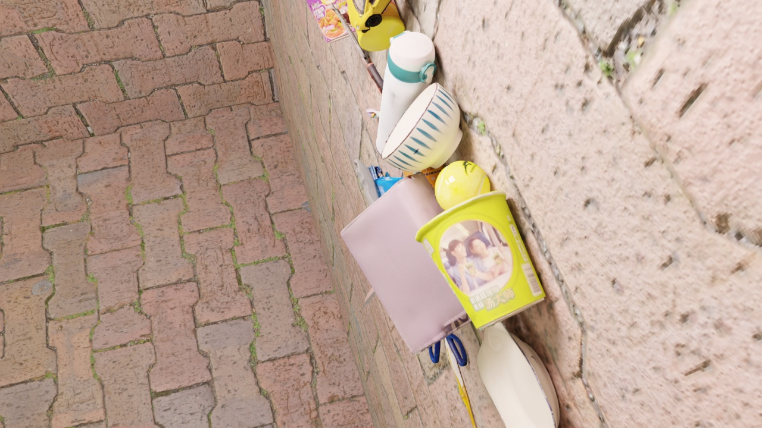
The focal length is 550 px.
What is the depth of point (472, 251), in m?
0.534
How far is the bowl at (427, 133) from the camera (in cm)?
68.7
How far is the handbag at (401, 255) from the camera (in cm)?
72.1
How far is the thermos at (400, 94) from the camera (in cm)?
78.6
